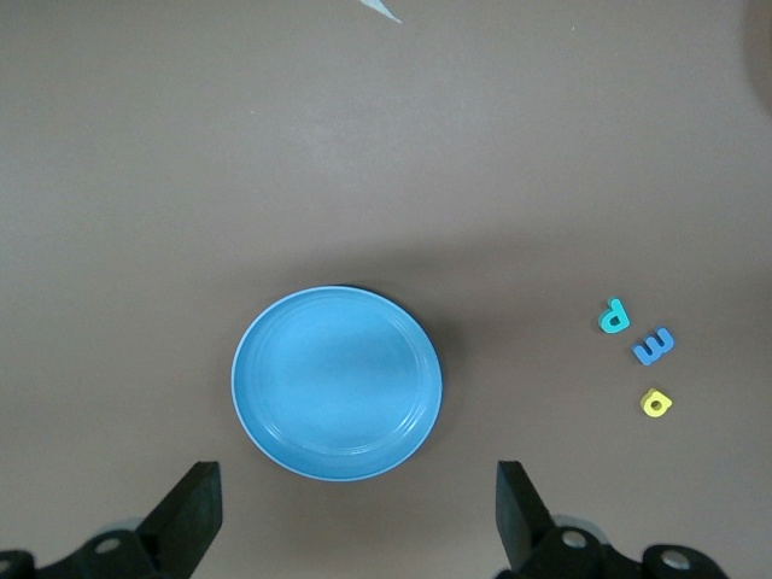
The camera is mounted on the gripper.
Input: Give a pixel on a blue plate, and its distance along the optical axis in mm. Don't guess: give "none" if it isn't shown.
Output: (338, 384), 456 mm
